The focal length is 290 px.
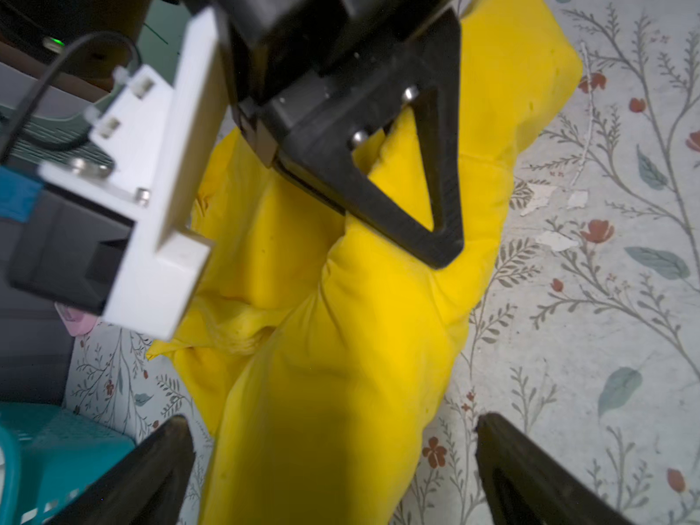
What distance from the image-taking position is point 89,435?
0.862ft

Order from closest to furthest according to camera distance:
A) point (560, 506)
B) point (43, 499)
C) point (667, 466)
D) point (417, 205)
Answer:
1. point (560, 506)
2. point (417, 205)
3. point (667, 466)
4. point (43, 499)

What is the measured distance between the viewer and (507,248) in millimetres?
178

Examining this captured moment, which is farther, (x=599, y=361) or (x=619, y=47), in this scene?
(x=619, y=47)

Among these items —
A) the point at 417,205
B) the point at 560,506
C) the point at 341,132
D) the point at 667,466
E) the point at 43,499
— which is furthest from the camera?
the point at 43,499

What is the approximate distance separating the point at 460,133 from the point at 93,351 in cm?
45.3

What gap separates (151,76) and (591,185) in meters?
0.208

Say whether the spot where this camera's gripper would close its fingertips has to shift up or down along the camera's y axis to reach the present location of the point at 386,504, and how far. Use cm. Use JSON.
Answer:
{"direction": "down", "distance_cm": 2.8}

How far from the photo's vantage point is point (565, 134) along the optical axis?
0.581ft

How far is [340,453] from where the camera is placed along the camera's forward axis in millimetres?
101

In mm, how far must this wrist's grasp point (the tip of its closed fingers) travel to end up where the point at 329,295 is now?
42

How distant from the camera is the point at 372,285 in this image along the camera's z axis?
108mm

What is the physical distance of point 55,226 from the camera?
76 millimetres

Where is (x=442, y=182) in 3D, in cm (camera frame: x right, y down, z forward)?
(3.3, -2.7, 10.8)

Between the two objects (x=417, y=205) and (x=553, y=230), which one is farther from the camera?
(x=553, y=230)

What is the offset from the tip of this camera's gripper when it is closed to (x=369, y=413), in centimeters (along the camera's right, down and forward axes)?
(1.3, -0.1, 0.7)

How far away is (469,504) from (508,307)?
101 millimetres

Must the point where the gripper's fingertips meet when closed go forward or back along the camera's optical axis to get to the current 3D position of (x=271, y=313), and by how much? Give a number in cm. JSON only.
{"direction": "forward", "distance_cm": 9.9}

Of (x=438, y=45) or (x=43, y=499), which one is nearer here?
(x=438, y=45)

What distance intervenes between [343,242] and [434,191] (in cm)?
3.8

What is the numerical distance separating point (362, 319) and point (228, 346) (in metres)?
0.136

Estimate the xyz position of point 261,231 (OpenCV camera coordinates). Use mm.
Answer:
(-58, -19, 188)

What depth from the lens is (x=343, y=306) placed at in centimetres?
11.0

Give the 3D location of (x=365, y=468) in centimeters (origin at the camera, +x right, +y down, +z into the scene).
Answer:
(0.5, 6.5, 10.0)

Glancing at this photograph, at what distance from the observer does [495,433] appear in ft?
0.287

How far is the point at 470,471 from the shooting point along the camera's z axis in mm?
164

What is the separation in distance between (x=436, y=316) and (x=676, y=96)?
0.558 feet
